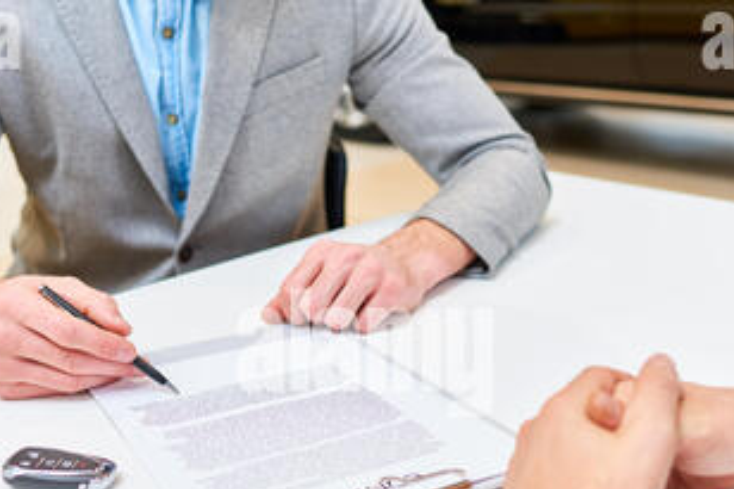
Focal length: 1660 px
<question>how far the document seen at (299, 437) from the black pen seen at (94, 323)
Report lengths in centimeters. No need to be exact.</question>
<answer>19 cm</answer>
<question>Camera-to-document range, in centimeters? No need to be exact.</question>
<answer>111 cm</answer>
